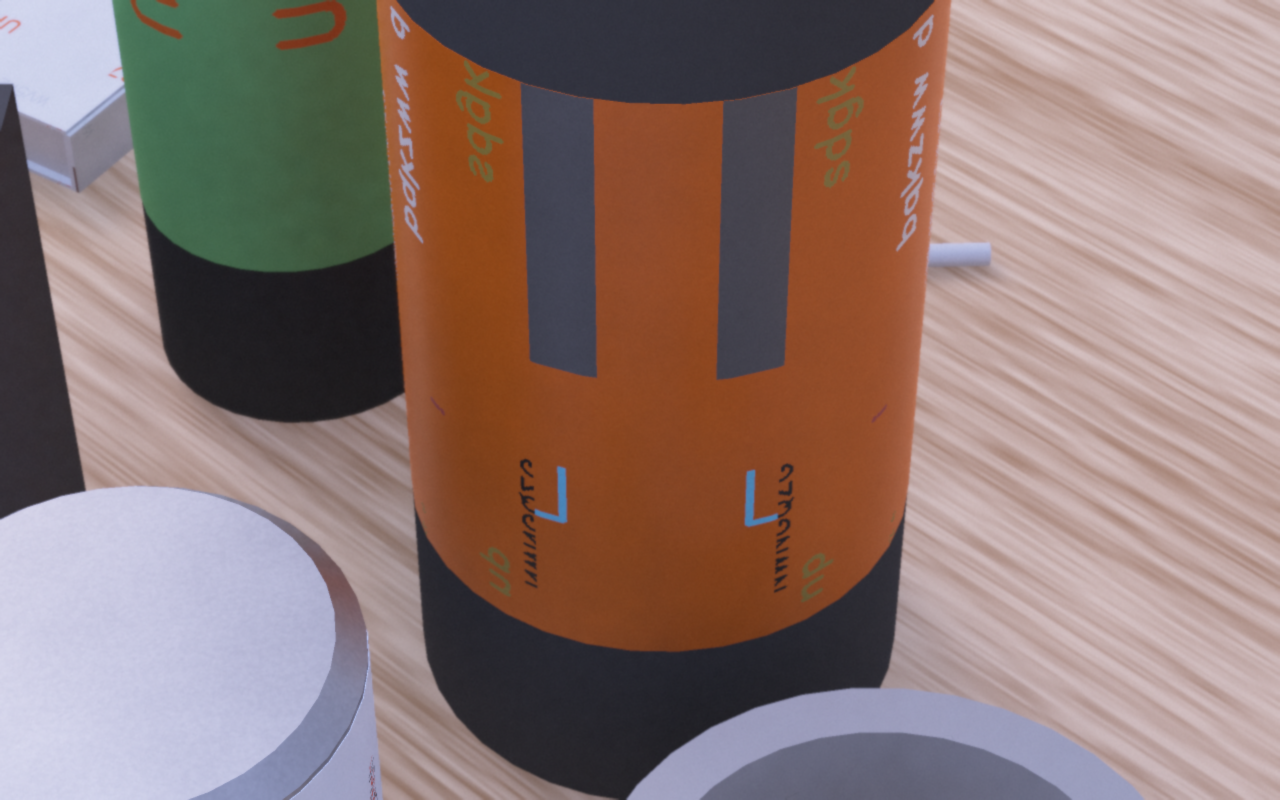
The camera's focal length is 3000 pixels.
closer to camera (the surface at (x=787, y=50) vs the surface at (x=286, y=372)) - the surface at (x=787, y=50)
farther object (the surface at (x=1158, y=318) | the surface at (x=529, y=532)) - the surface at (x=1158, y=318)
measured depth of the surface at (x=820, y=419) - 474 mm
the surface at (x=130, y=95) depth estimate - 562 mm
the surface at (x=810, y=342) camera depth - 461 mm
